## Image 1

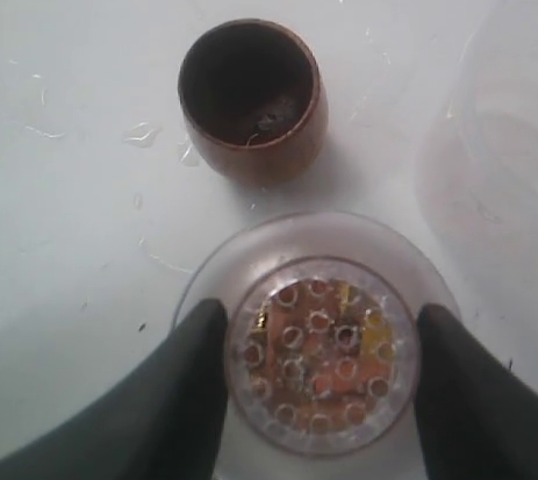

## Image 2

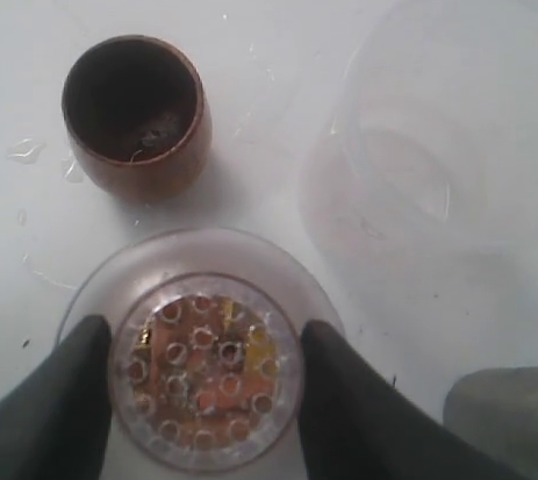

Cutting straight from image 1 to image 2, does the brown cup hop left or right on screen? left
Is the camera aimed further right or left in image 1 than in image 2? left
